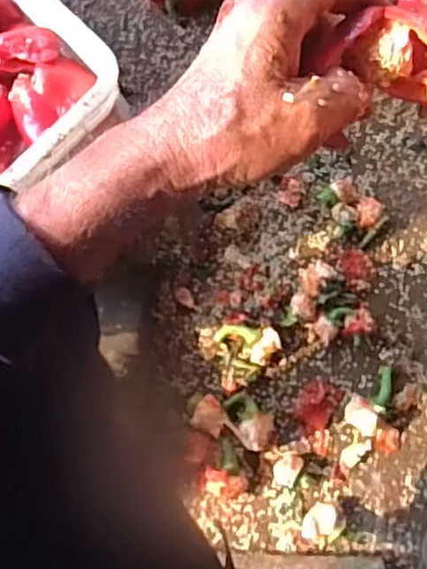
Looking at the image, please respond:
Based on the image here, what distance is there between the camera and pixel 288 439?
774 mm

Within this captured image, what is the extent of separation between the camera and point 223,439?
30.09 inches

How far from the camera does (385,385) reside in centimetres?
76.4

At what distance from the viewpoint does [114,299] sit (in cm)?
77.4

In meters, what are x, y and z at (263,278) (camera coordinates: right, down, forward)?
(0.061, -0.008, 0.794)

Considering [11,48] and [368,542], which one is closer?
[11,48]

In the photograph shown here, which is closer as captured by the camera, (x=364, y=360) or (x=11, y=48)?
(x=11, y=48)

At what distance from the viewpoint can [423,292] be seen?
790 mm

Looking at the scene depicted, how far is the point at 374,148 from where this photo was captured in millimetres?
810

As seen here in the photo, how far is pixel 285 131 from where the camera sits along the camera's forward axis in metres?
0.287

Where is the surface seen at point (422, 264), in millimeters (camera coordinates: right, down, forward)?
(257, -25, 795)

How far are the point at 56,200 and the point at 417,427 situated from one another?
1.996 feet

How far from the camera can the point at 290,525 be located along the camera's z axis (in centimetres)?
76.1

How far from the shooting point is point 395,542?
0.757 metres

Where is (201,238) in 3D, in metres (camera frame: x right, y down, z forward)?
(-0.014, -0.058, 0.805)

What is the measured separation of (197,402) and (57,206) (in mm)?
522

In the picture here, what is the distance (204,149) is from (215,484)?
1.740 ft

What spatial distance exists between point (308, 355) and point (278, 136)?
52.5 centimetres

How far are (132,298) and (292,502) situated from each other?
292mm

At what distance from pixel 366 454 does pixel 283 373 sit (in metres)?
0.128
